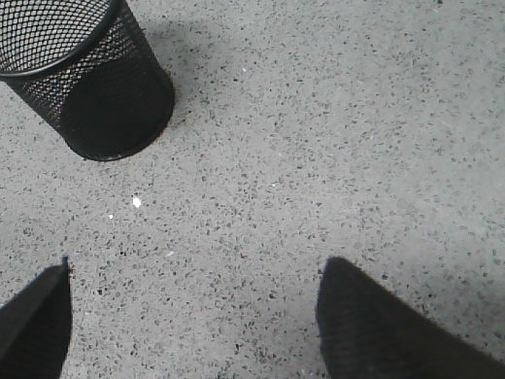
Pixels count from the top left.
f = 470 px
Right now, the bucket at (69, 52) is 148 mm from the gripper tips.
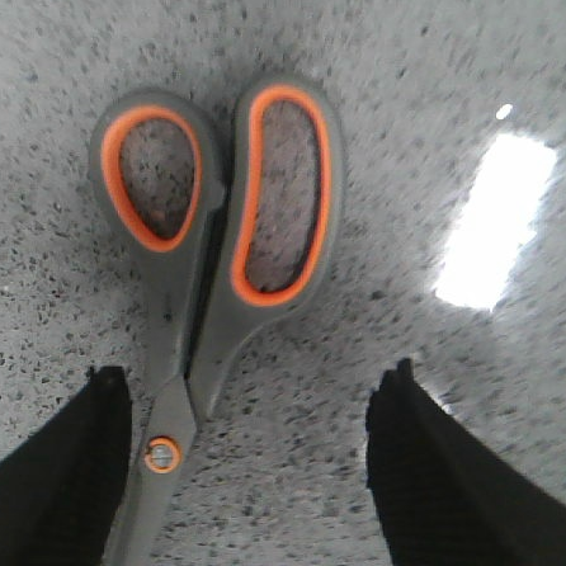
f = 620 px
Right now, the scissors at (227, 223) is 79 mm from the gripper tips.
